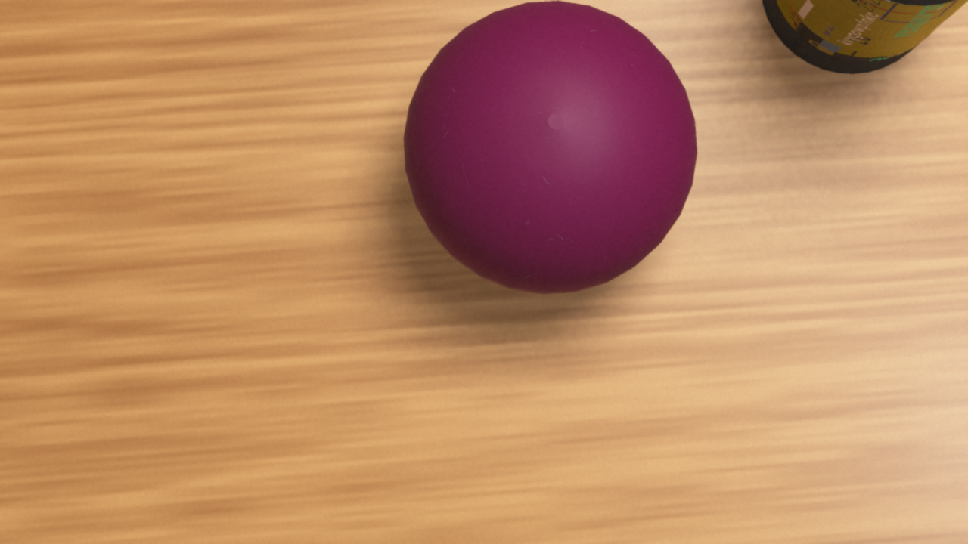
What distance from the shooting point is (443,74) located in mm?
367

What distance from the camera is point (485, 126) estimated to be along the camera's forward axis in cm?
35.5

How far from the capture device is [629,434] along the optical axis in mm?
412

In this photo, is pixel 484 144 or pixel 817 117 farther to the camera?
pixel 817 117

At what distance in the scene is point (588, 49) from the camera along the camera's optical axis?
1.178ft

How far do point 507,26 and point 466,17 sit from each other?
0.191ft

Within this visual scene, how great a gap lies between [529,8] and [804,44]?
7.8cm

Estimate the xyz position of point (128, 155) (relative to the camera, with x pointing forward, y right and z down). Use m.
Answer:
(0.419, -0.088, -0.029)

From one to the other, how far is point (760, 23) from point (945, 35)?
0.046 metres

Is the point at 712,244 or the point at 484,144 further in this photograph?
the point at 712,244

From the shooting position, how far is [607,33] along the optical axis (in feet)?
1.195

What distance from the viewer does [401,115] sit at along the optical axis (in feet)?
1.377

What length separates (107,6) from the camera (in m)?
0.422

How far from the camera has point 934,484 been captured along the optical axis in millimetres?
411

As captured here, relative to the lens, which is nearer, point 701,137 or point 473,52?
point 473,52

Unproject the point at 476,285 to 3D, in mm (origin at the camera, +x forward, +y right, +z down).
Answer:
(416, -2, 3)

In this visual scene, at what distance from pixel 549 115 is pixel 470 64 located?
2.3 cm
